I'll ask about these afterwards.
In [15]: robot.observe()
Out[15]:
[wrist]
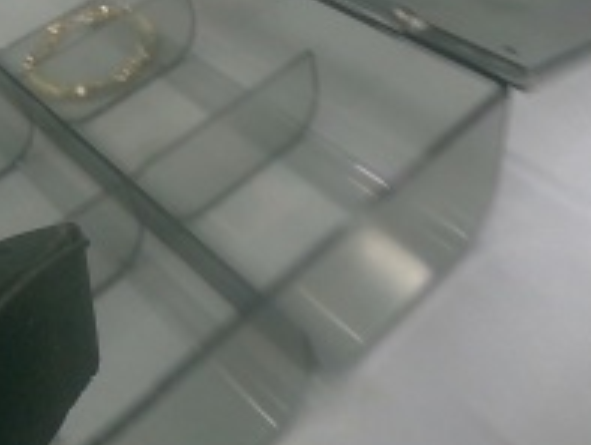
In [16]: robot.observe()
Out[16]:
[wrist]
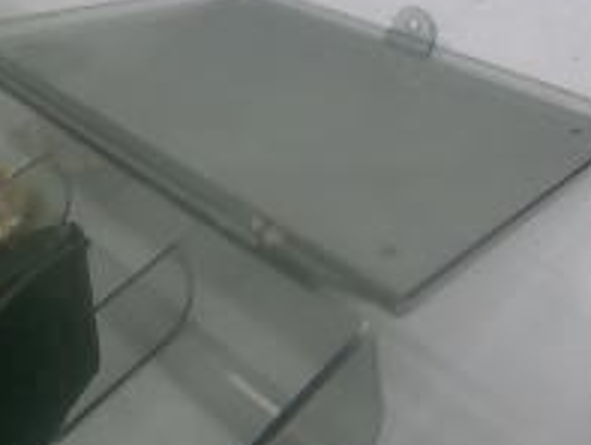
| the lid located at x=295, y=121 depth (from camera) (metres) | 0.22 |
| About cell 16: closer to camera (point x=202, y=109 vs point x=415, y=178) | point x=415, y=178 |
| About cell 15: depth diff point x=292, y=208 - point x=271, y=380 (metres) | 0.03 |
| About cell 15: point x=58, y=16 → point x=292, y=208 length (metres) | 0.14 |
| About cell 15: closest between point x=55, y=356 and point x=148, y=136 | point x=55, y=356 |
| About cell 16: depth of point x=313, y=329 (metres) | 0.16 |
